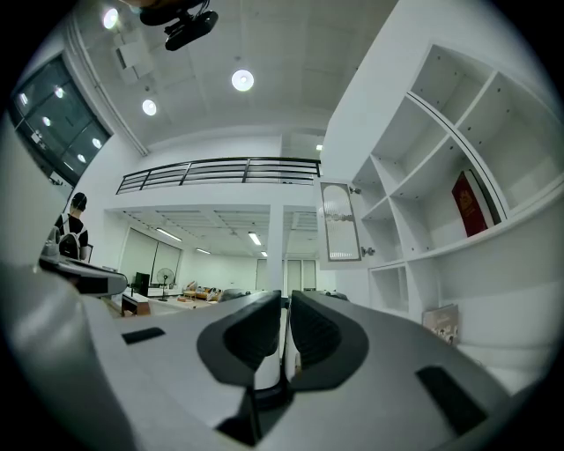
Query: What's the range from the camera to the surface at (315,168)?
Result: 2.84 m
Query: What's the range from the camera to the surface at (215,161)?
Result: 2.83 m
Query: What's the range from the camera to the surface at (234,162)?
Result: 2.87 m
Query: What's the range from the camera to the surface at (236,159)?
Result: 2.85 m
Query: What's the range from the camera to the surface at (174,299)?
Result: 4.02 m
